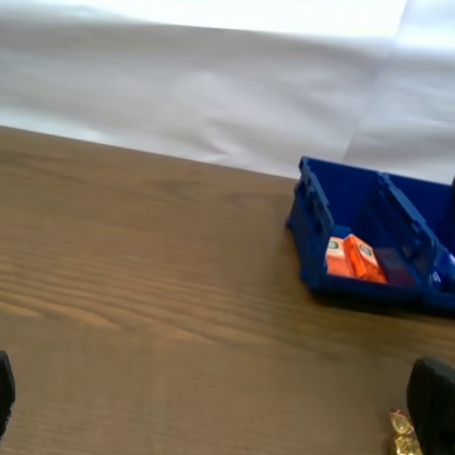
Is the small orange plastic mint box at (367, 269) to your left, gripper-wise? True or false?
False
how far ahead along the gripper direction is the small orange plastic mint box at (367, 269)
About 11.1 inches
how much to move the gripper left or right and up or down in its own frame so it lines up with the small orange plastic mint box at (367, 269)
Right by 5.7 inches and down by 5.6 inches
